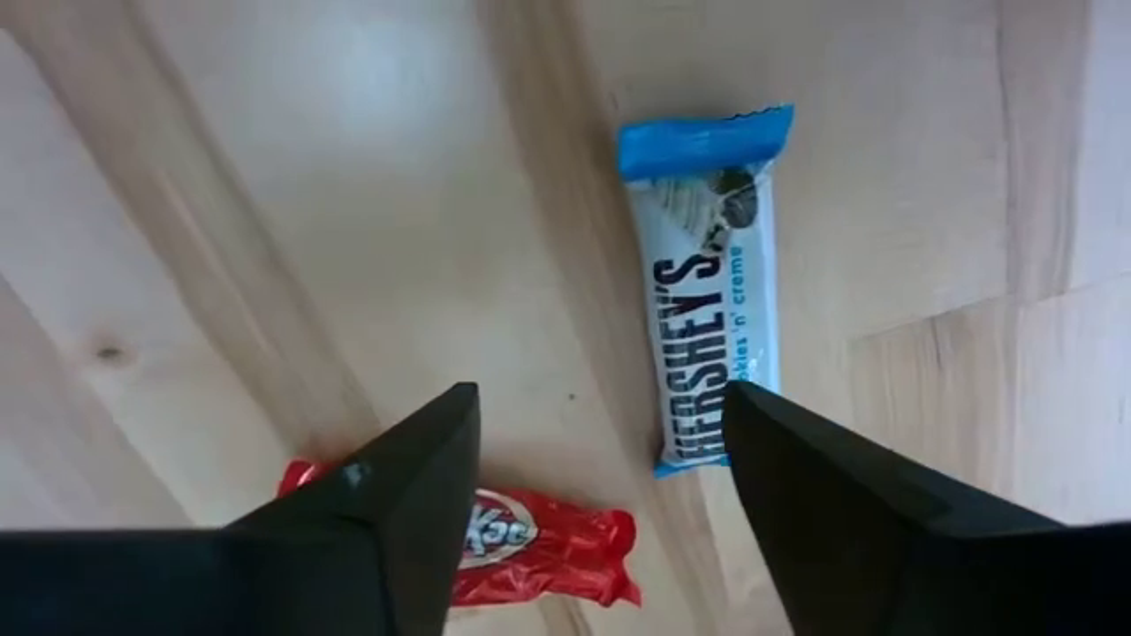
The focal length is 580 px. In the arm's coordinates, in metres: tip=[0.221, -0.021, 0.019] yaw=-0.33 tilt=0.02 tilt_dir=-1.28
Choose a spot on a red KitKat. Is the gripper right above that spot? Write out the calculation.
Red KitKat: at (529, 541)
Spot straight below the gripper: (604, 342)
Error right in the image: about -0.018 m
Error up in the image: about -0.046 m
Image right, in the arm's axes = (cos(yaw), sin(yaw)) = (cos(-0.33), sin(-0.33)) = (0.946, -0.324)
Image up, in the arm's axes = (-sin(yaw), cos(yaw)) = (0.324, 0.946)
Move = error right * image right + error up * image up = -0.018 * (0.946, -0.324) + (-0.046) * (0.324, 0.946) = (-0.032, -0.038) m
Goal = tip + move = (0.221, -0.021) + (-0.032, -0.038) = (0.189, -0.059) m
Length of the move = sqrt((-0.032)^2 + (-0.038)^2) = 0.050 m
Lined up (within 0.02 m)? 0.050 >= 0.02, so no
